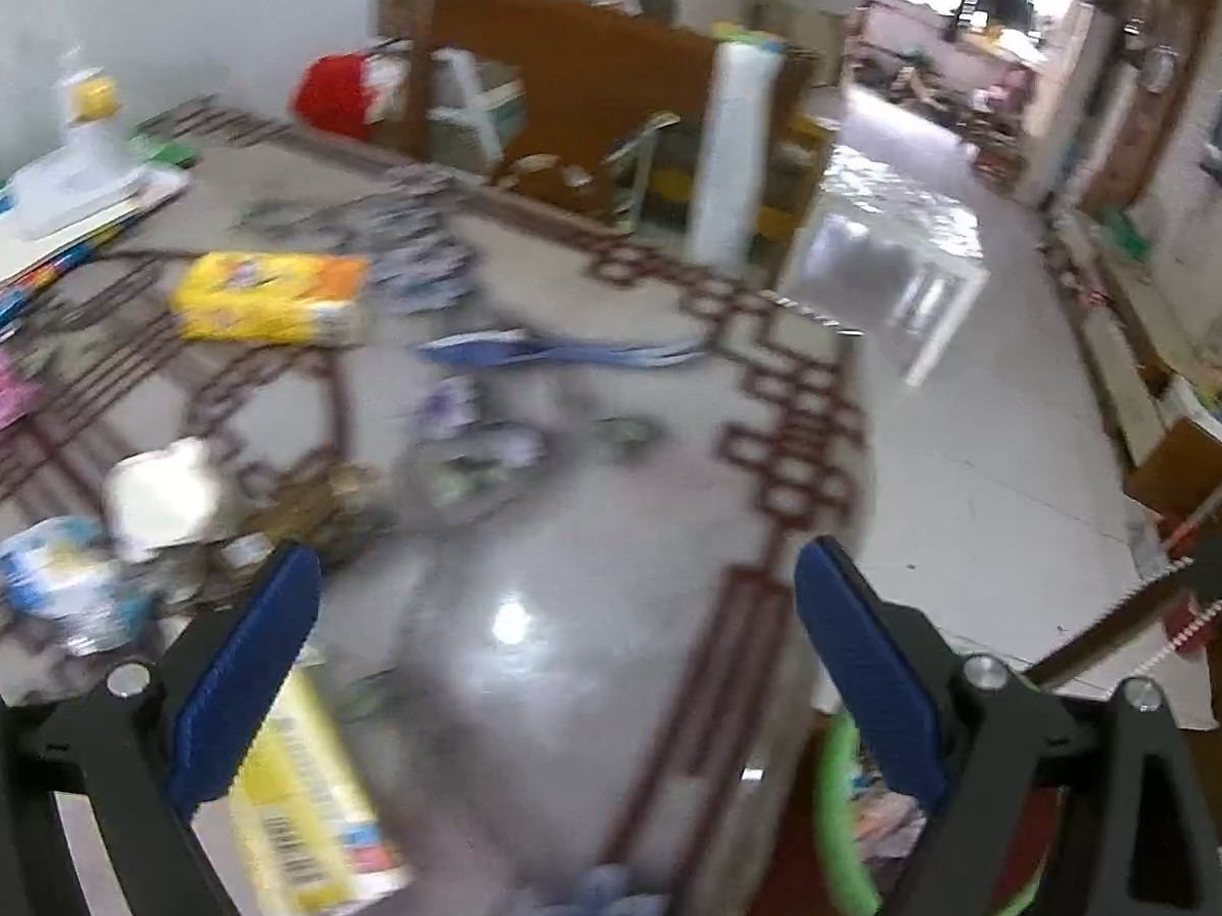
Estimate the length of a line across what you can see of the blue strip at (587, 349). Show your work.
Physical span ≈ 21.7 cm
Endpoints: (418, 349), (715, 349)
Span in pixels = 715 - 418 = 297 px
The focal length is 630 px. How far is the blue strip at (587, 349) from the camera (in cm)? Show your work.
Distance from the camera = focal length · physical span / span in pixels = 630 · 21.7 / 297 = 46.0 cm
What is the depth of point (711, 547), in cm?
33.8
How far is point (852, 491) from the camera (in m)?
0.386
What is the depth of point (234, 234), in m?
0.493
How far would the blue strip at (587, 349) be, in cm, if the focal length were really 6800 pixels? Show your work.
Distance from the camera = focal length · physical span / span in pixels = 6800 · 21.7 / 297 = 496.8 cm
